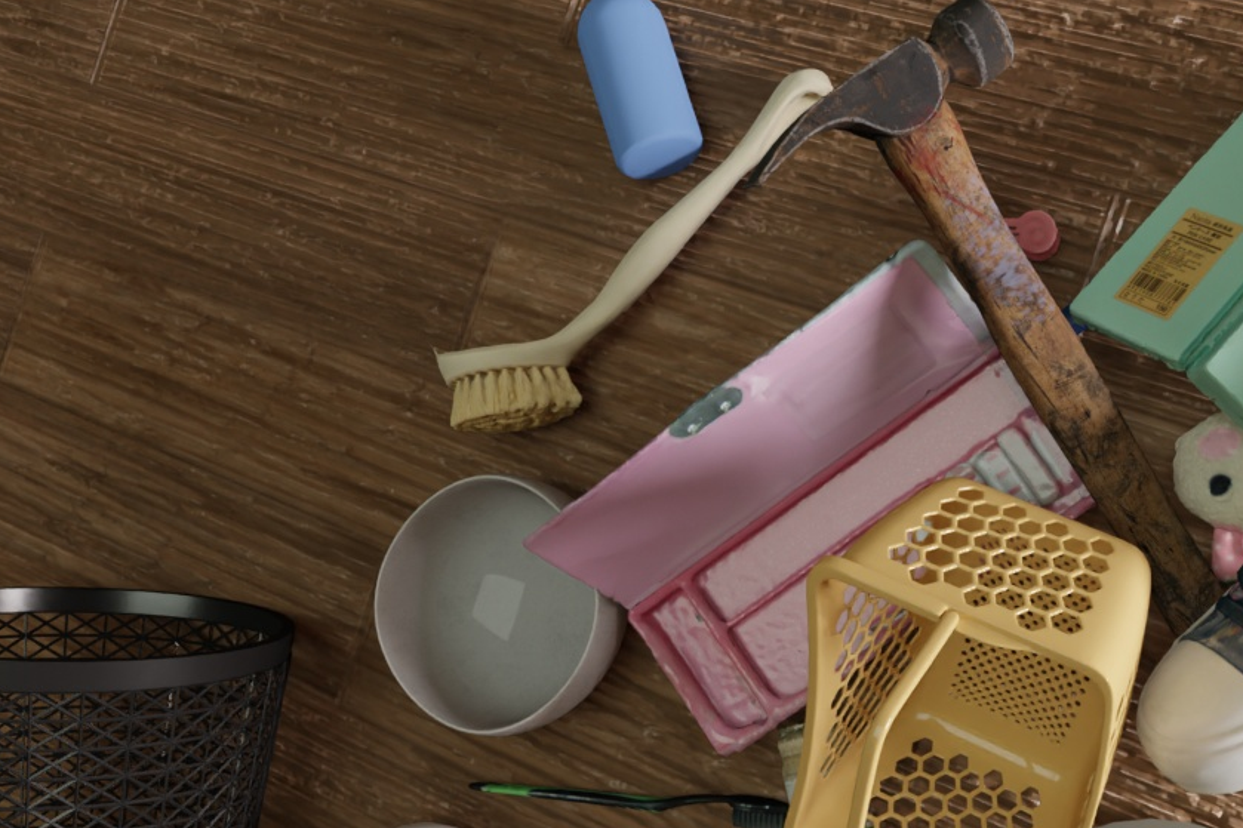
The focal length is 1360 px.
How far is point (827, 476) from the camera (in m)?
0.610
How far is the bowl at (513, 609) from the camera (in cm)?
71.9
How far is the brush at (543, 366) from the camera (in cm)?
72.2
